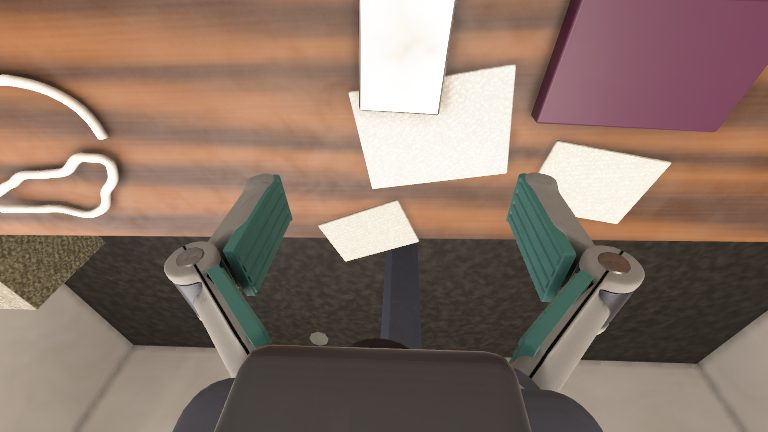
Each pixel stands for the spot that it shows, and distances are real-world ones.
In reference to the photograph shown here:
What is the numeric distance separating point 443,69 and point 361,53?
5.6cm

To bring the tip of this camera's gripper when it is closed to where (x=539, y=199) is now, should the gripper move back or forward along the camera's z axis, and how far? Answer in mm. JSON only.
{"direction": "back", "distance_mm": 25}

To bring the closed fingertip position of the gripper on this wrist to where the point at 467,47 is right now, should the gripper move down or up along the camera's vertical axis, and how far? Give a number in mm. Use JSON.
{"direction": "up", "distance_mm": 106}

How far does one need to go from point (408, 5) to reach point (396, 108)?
64mm

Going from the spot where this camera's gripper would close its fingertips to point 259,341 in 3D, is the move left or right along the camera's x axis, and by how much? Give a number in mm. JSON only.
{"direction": "left", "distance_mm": 36}

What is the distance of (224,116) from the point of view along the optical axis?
25.5cm

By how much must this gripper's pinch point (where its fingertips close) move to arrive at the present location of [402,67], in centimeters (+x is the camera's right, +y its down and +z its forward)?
(0.7, -9.3, 7.8)

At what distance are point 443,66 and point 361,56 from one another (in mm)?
56

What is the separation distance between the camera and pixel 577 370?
6.332 ft

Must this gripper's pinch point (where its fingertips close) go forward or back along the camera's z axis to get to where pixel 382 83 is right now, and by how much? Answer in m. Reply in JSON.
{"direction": "forward", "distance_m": 0.086}

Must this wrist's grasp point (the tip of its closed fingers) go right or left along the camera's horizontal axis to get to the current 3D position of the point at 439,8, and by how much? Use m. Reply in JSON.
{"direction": "right", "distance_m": 0.028}

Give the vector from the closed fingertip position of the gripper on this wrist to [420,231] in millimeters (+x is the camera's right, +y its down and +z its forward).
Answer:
(32, 25, 191)

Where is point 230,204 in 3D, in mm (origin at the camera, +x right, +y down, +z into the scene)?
(-154, -12, 316)

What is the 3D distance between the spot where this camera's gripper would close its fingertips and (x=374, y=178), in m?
0.150

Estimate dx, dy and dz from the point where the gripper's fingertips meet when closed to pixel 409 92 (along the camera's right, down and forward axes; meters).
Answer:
(0.013, -0.079, 0.089)

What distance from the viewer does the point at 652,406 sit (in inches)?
69.59

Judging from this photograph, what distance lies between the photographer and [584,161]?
26.2 cm

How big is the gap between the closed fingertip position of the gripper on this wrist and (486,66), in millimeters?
144

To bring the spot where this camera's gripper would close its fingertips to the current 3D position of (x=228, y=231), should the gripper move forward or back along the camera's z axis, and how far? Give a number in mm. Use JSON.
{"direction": "back", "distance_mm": 32}

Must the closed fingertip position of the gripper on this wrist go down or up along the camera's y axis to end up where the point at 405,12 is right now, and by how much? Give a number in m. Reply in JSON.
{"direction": "up", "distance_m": 0.117}
